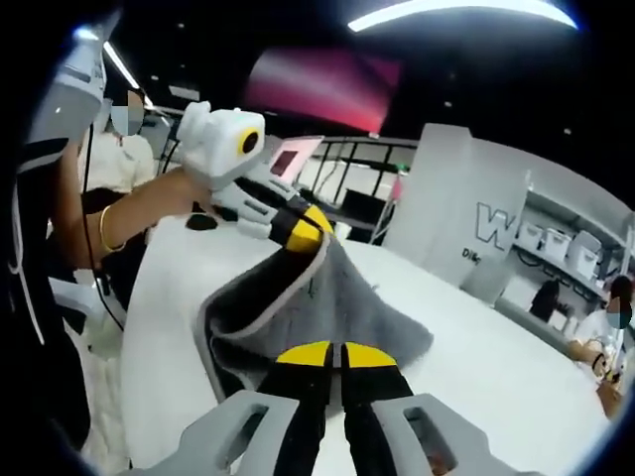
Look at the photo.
In terms of distance to the camera, which is greater: the table near (476, 376) or the point at (182, 106)? point at (182, 106)
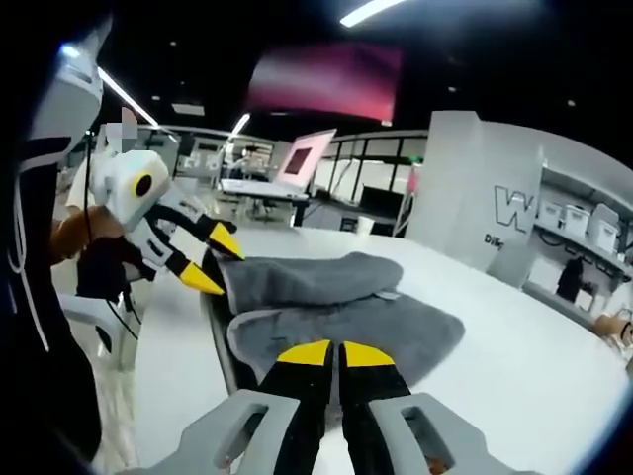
In terms of distance to the camera, which is greater: the towel near (346, 318) or the point at (452, 404)? towel near (346, 318)
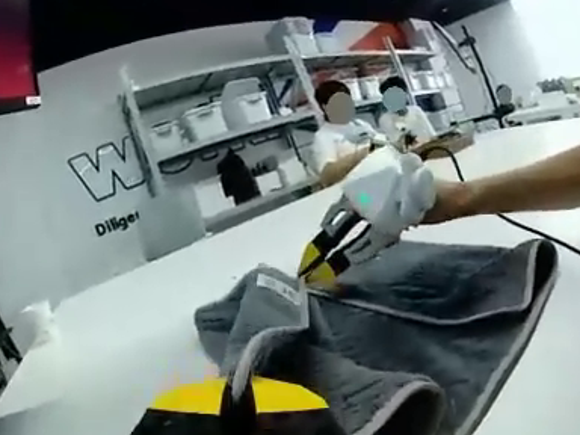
In terms of distance to the camera, which is greater: the white table near (123, 322) or the grey towel near (425, 330)? white table
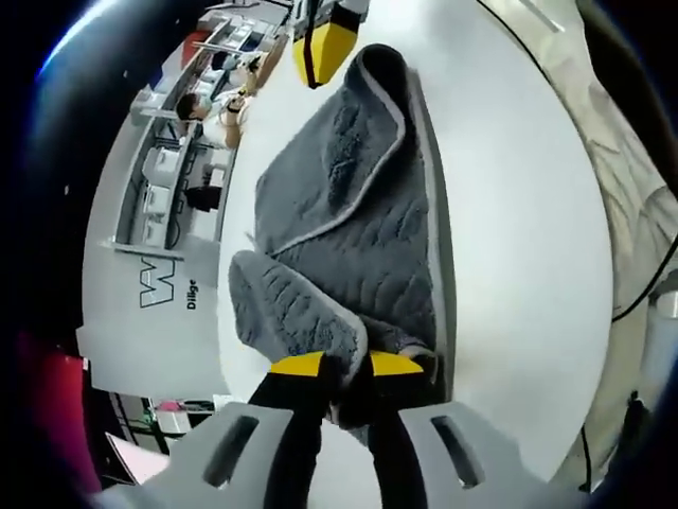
In terms of distance to the camera, which is greater: the seated person near (212, 111) or the round white table near (509, 213)? seated person
